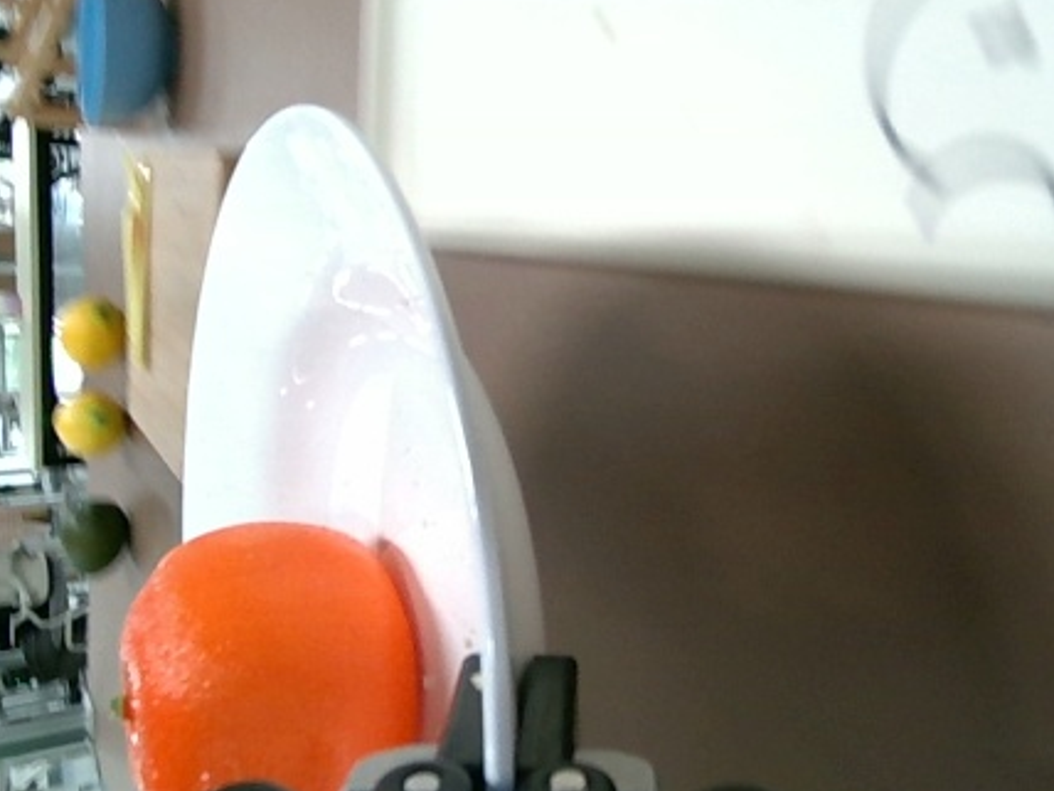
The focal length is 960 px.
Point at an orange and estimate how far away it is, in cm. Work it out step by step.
Pixel: (269, 661)
Opposite edges: (121, 671), (419, 666)
Apparent span = √((419 - 121)² + (671 - 666)²) = 298 px
True span ≈ 6.5 cm
Distance from the camera = focal length · true span / apparent span = 960 · 6.5 / 298 = 20.9 cm
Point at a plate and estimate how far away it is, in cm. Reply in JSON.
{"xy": [323, 338], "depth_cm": 25.8}
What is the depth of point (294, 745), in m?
0.192
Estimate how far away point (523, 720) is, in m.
0.136
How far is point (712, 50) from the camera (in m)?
0.234
